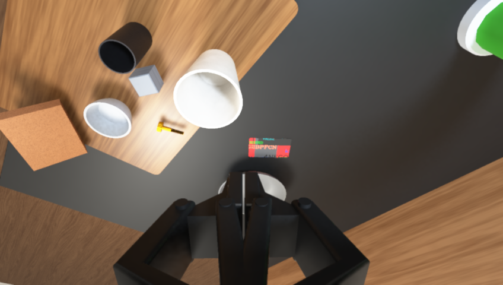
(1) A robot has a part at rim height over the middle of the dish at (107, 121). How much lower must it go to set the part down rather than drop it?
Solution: 1.1in
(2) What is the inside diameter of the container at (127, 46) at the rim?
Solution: 1.6in
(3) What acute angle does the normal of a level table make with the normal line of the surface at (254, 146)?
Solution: 0°
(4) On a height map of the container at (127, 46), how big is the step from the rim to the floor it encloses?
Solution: 2.8in
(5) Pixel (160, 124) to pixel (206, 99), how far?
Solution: 4.9in
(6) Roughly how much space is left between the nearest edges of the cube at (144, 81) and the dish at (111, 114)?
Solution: 1.9in
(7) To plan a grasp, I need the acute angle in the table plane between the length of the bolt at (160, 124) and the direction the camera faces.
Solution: 68°
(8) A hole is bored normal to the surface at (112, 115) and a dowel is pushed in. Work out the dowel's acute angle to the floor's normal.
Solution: 0°
